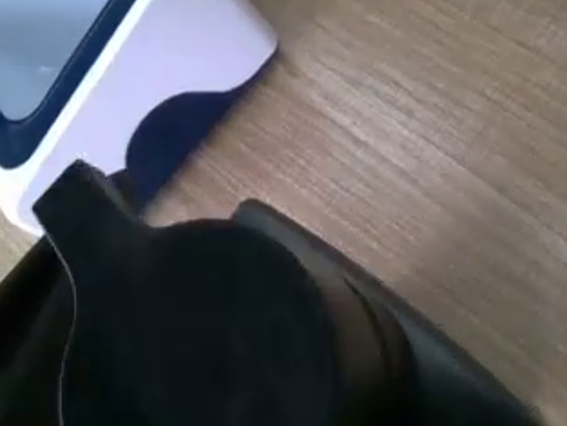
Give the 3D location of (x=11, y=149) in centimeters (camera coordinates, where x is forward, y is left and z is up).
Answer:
(19.0, 8.5, 2.0)

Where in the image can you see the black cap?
(196, 367)

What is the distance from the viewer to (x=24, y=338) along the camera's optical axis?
3.40 inches

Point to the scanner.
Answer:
(62, 26)

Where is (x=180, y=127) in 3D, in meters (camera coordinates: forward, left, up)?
(0.217, 0.037, 0.031)

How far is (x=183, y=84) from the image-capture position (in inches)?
8.07

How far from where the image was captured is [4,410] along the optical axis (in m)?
0.074

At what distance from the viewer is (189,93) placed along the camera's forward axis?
0.209 meters

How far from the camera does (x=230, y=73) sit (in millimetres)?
216

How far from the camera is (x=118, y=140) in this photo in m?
0.201

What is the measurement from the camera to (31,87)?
19.9 cm

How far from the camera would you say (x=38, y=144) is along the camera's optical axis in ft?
0.614
